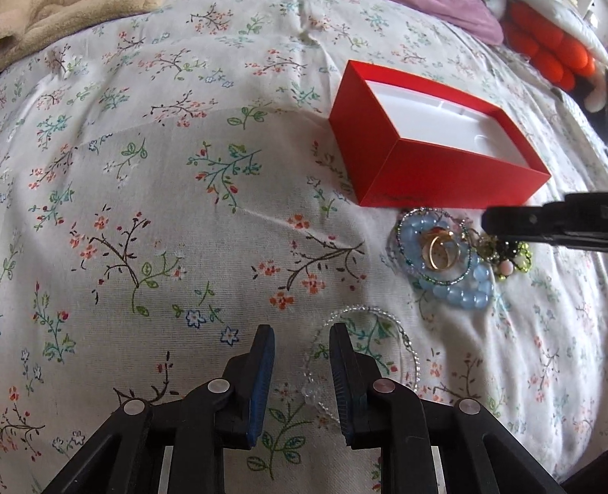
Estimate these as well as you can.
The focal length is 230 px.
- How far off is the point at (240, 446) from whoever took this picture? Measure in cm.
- ~6.3 cm
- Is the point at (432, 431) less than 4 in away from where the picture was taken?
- yes
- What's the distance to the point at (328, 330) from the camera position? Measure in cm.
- ~13.4 cm
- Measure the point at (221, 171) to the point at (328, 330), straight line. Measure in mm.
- ~110 mm
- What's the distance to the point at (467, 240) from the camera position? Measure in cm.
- ~18.3 cm
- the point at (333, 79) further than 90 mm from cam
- yes
